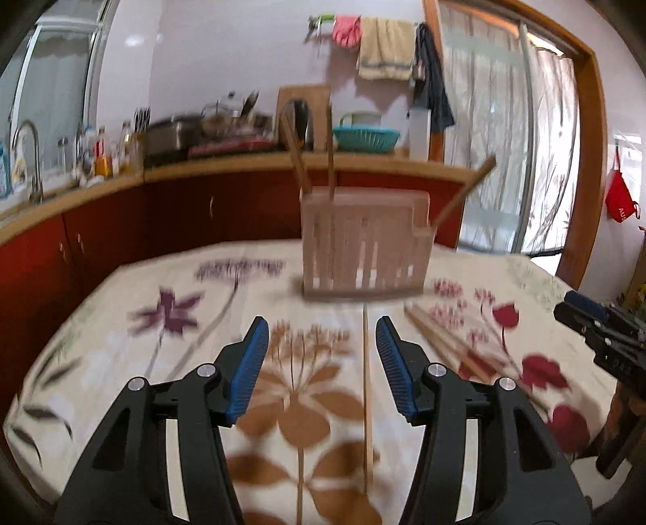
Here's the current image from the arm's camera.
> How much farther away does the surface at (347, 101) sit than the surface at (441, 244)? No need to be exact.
327 mm.
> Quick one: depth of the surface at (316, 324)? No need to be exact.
301 mm.
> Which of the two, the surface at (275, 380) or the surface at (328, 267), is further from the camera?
The surface at (328, 267).
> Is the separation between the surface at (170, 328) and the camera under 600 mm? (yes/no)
Yes.
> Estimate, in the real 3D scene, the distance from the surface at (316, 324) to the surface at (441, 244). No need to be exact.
547 mm.
